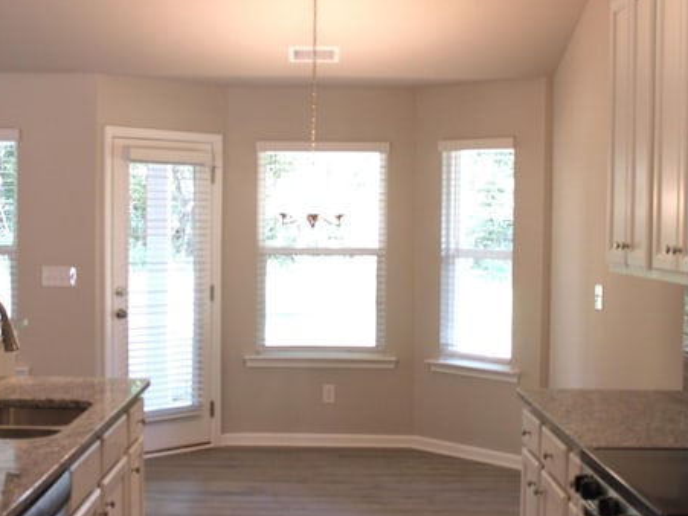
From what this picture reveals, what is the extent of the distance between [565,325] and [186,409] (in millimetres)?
2473

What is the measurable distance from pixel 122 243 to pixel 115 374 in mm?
824

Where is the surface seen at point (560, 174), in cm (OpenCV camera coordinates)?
(127, -49, 508)

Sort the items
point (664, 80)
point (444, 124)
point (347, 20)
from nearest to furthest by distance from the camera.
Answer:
point (664, 80) < point (347, 20) < point (444, 124)

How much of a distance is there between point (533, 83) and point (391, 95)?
96 cm

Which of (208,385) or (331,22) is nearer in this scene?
(331,22)

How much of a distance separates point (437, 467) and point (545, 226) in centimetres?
163

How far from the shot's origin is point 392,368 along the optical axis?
581 centimetres

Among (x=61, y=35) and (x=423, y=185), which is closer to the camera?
(x=61, y=35)

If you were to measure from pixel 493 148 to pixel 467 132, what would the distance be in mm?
218

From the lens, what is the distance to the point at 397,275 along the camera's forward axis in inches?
228

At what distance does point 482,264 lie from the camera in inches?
218

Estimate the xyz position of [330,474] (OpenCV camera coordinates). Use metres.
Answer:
(-0.08, 1.31, 5.13)

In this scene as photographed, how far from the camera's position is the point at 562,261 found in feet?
16.5

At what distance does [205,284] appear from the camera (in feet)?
18.5

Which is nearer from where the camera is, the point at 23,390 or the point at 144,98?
the point at 23,390

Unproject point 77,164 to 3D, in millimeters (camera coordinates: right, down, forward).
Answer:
(-1624, -571, 5112)

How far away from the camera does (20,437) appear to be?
9.32ft

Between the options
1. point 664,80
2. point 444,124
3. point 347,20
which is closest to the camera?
point 664,80

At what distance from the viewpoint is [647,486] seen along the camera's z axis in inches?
80.7

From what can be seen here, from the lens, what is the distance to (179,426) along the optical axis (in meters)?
5.55

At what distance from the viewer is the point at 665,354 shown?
138 inches

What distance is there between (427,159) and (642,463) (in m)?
3.65
